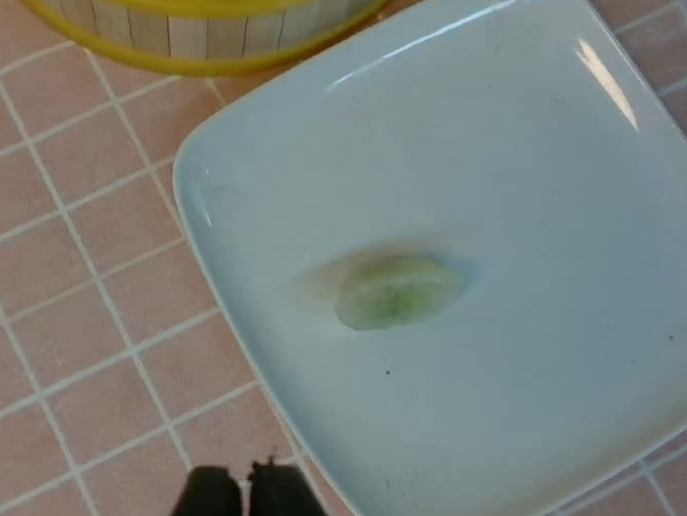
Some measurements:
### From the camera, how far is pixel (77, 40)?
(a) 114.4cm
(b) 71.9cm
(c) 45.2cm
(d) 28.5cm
c

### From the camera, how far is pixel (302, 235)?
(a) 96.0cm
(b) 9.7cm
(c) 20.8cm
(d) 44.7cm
d

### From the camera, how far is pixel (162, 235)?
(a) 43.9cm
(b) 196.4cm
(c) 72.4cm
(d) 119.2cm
a

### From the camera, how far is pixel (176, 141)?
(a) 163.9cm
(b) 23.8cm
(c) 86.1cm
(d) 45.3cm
d

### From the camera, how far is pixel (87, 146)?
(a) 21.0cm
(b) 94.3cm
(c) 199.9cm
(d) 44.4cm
d

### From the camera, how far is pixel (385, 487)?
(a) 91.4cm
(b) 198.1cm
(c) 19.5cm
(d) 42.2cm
d

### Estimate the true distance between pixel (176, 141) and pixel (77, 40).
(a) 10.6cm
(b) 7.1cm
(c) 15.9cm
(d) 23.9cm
b

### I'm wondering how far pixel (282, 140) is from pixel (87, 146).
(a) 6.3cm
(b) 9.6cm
b

